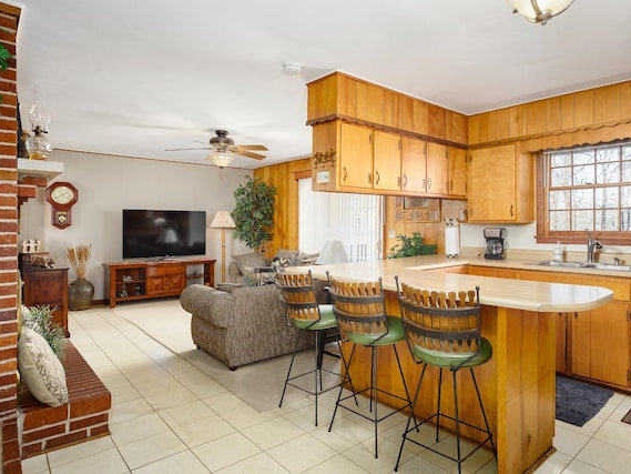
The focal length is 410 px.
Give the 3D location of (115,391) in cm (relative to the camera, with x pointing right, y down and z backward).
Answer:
(-158, 122, -332)

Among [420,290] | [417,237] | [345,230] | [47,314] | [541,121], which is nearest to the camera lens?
[420,290]

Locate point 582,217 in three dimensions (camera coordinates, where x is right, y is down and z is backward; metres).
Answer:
(2.64, -0.20, -4.02)

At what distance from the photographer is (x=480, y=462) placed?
2.29 m

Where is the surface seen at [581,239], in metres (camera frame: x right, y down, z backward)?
(2.60, 0.02, -3.98)

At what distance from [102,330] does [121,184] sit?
292cm

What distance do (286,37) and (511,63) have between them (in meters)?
1.72

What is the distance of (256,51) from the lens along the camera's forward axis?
2895 mm

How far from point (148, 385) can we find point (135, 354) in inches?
37.5

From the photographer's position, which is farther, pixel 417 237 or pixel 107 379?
pixel 417 237

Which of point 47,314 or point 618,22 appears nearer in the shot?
point 618,22

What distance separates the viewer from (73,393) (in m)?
2.64

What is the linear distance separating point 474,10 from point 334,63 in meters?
1.07

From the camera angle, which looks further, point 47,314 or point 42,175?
point 47,314

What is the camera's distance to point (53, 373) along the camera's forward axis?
2.44 m

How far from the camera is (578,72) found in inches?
128

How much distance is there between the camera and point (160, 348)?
14.7ft

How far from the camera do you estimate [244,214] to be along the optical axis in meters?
8.06

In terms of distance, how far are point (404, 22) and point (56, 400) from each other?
9.91 feet

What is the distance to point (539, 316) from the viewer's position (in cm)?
238

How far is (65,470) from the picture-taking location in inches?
89.3

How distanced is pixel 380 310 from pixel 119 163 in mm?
6342

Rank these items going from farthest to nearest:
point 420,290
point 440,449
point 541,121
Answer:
1. point 541,121
2. point 440,449
3. point 420,290
